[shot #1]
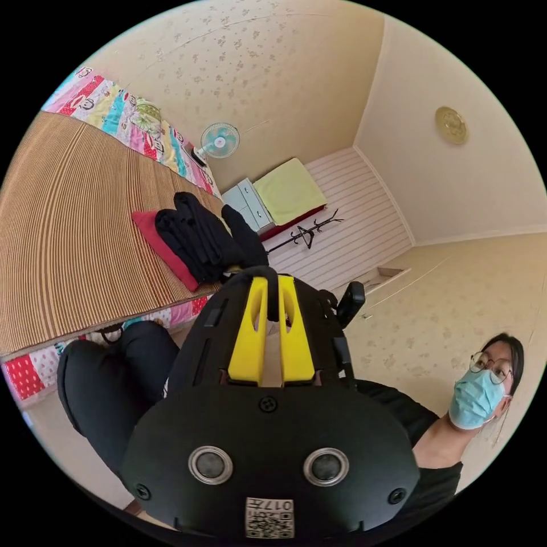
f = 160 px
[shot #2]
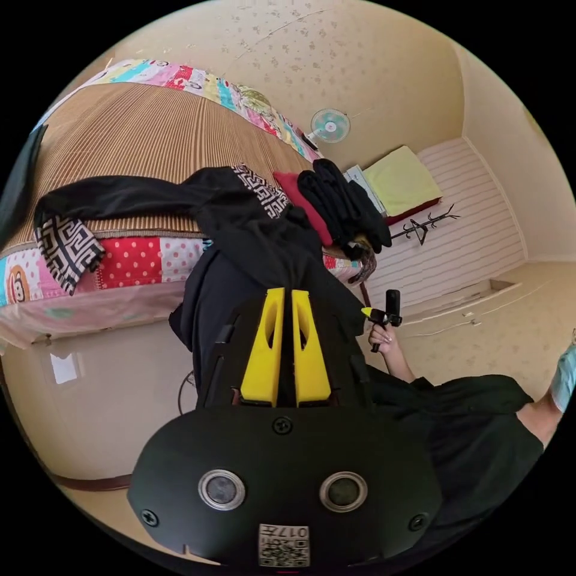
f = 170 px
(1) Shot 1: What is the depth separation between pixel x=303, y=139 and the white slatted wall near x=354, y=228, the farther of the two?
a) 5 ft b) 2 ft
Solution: b
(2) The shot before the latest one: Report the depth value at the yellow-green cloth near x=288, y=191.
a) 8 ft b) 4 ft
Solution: a
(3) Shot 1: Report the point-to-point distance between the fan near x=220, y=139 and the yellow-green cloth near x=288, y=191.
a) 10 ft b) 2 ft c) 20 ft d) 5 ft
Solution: d
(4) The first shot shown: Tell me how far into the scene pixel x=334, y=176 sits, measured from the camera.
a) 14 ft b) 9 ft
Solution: b
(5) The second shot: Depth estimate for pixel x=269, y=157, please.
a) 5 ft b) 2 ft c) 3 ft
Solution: b
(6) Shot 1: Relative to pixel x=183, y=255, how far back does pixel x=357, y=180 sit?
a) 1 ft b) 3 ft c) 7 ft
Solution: c
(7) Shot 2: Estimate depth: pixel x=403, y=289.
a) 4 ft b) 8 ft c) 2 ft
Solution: b
